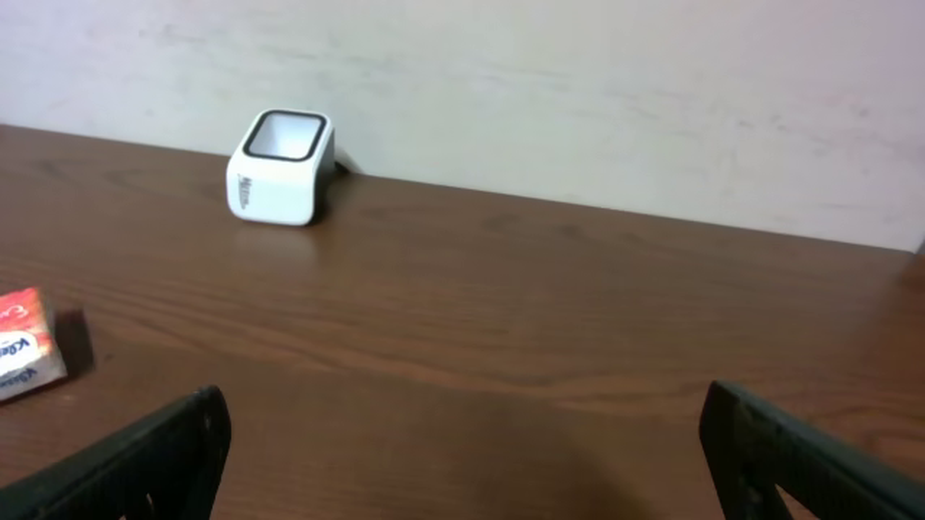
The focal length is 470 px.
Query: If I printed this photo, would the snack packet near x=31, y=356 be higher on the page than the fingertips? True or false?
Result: True.
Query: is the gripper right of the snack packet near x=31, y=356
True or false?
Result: true
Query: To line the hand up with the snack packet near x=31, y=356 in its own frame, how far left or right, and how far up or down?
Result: Move the gripper 0.245m to the left and 0.090m down.
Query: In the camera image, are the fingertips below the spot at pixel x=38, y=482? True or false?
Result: False.
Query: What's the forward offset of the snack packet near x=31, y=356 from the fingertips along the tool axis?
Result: Around 0.145m to go.
